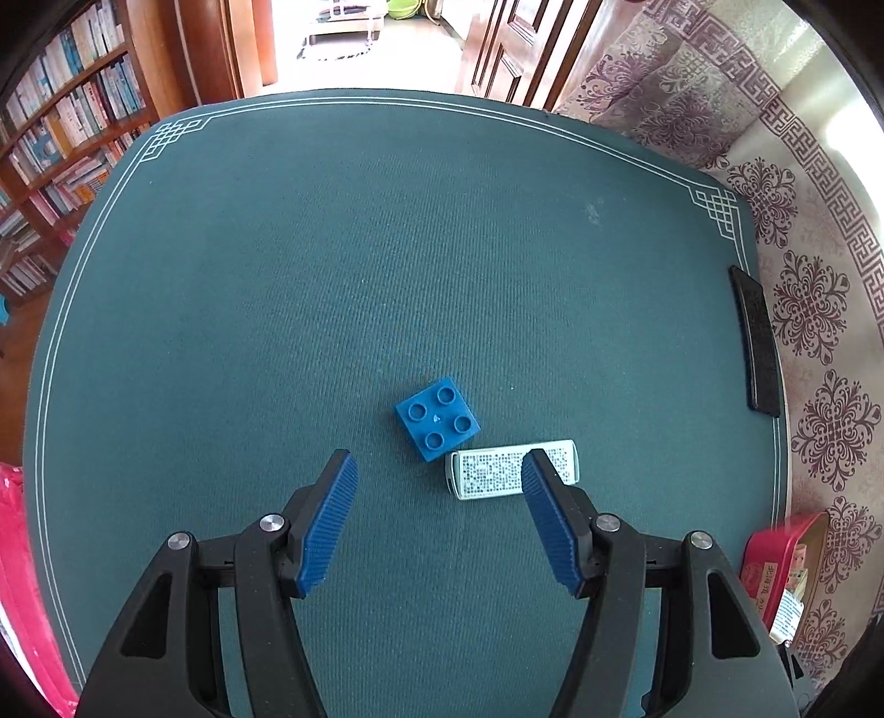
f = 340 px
width across the blue block seen at <437, 417> (mm): 30
camera-to-blue block seen at <437, 417> distance (mm): 158
